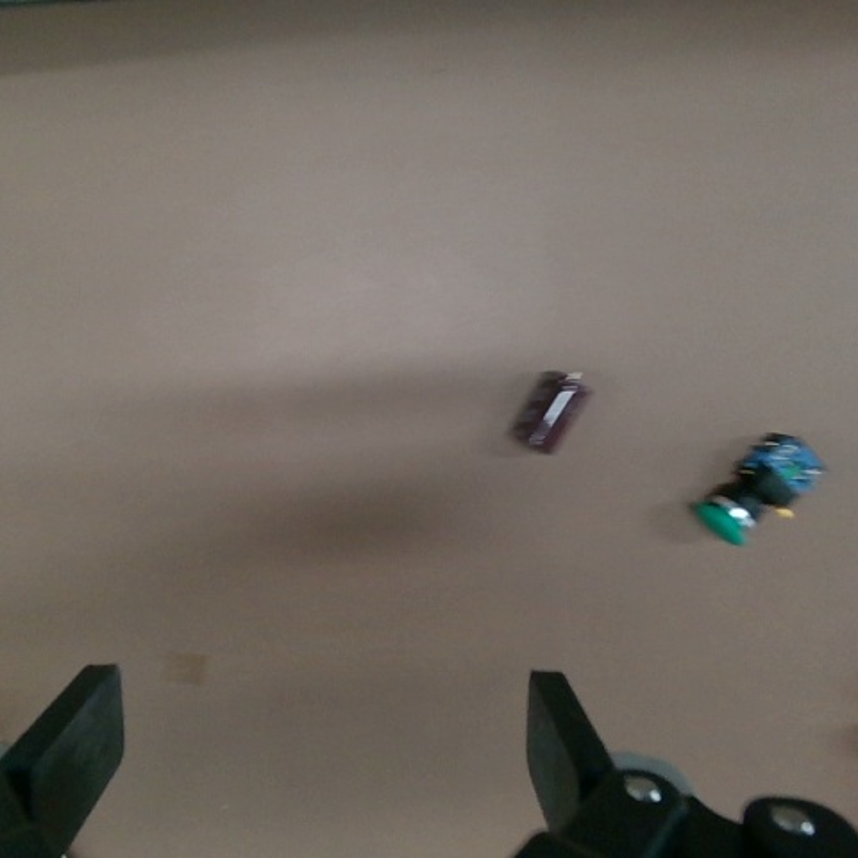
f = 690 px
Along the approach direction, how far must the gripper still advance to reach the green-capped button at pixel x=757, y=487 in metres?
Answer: 0.296 m
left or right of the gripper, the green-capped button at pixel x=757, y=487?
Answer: right
